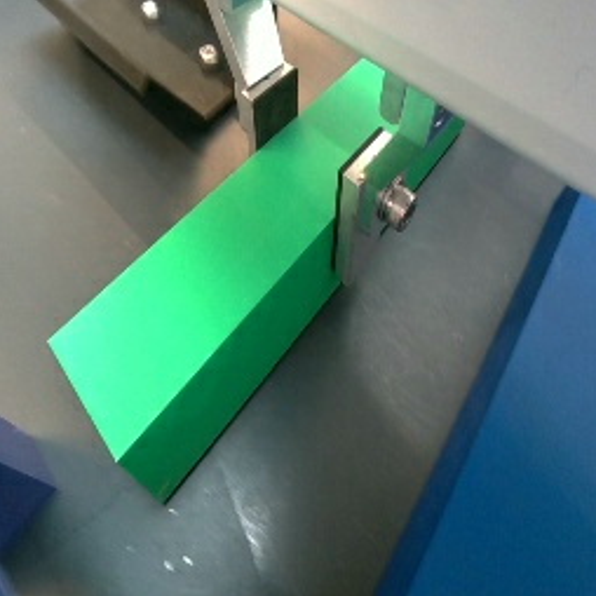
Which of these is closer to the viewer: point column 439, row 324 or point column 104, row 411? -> point column 104, row 411
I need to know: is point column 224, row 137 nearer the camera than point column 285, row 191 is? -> no
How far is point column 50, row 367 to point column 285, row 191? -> 10.3cm
